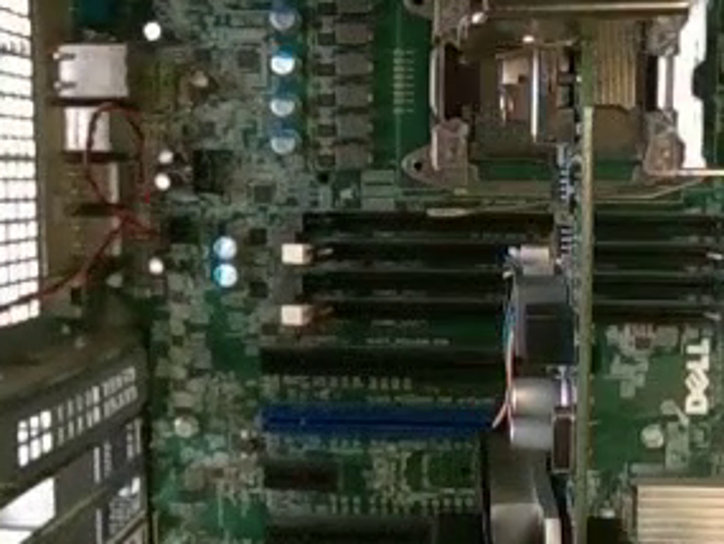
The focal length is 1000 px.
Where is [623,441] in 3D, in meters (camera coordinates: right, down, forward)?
(0.090, 0.058, 0.338)

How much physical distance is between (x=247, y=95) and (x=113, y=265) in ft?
0.244

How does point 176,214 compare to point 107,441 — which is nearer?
point 107,441

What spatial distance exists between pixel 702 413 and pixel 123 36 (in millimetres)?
235

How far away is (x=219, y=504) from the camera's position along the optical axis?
1.192ft

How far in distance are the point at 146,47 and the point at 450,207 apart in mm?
118

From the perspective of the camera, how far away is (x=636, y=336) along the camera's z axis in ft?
1.096

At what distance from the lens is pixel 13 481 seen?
0.869ft

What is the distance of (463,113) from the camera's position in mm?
333

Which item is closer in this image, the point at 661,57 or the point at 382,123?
the point at 661,57

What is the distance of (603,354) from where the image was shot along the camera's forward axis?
336mm

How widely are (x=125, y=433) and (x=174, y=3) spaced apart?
14.6 centimetres

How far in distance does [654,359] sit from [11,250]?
0.208 m

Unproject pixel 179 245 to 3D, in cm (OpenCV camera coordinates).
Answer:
(-6.3, -0.9, 35.5)

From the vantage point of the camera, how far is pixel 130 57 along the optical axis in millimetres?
328

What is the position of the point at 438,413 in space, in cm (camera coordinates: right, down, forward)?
(2.7, 4.9, 34.5)

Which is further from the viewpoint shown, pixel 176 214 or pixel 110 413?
pixel 176 214

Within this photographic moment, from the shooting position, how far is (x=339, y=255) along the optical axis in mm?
342

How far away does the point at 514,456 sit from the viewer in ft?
0.501

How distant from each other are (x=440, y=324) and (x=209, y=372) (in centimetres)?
8.4

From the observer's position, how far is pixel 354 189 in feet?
1.128
